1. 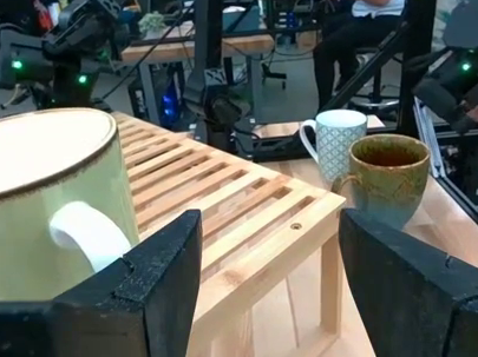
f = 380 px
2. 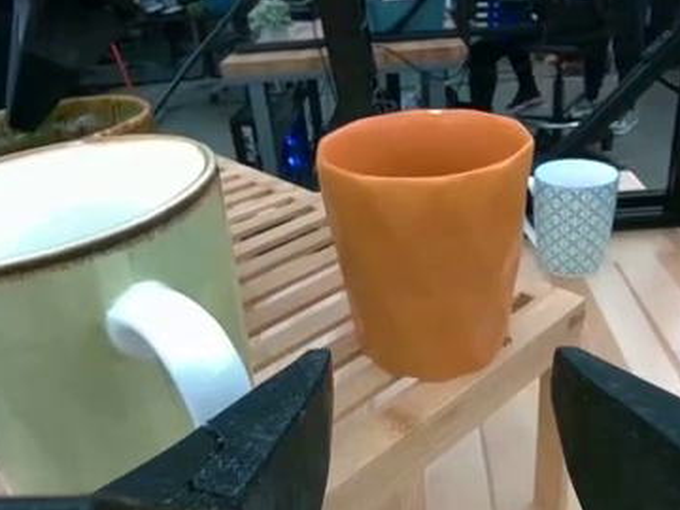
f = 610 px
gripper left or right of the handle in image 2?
Right.
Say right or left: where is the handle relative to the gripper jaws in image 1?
Left.
